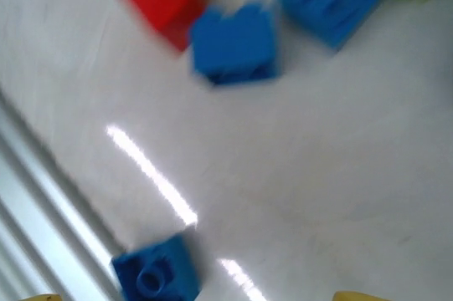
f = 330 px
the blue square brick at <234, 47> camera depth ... 4.8 inches
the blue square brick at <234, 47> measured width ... 1.2 inches
